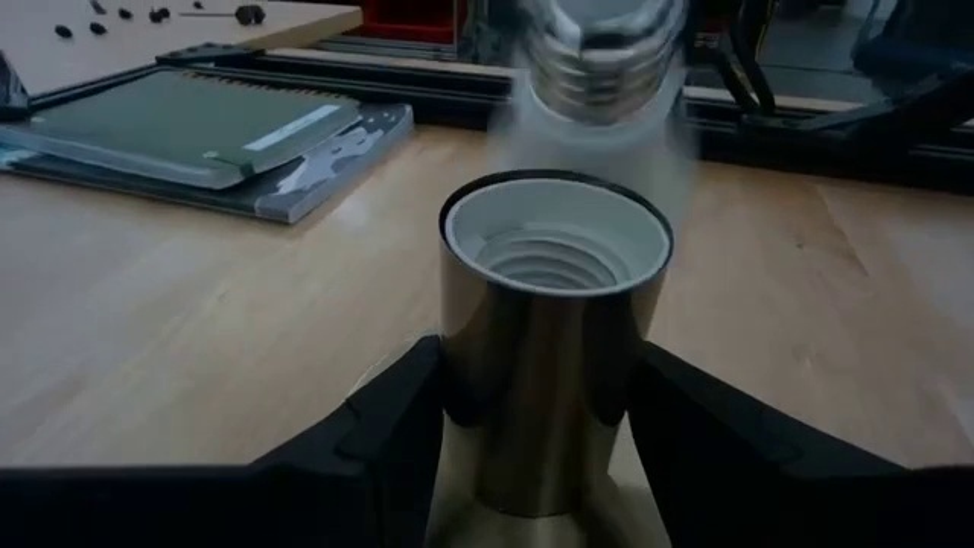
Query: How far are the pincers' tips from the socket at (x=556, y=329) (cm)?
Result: 3.3 centimeters.
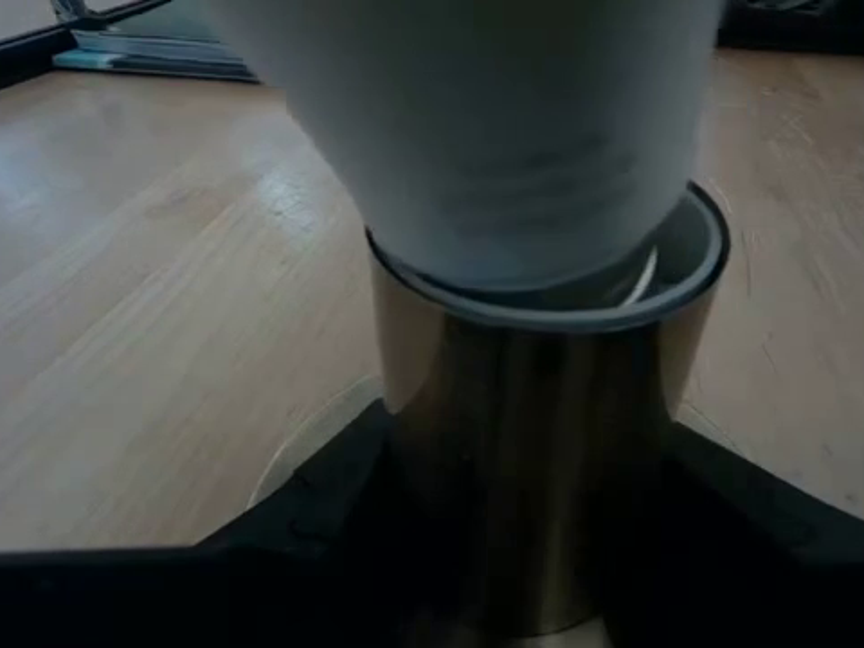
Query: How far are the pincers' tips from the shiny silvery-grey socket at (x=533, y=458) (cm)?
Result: 4.1 centimeters.
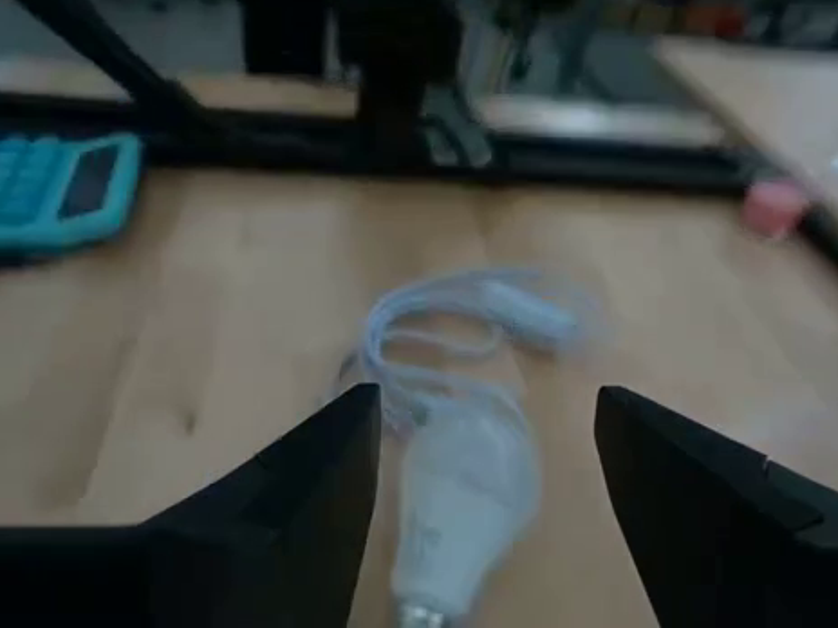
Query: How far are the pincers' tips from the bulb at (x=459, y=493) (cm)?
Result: 17.7 centimeters.
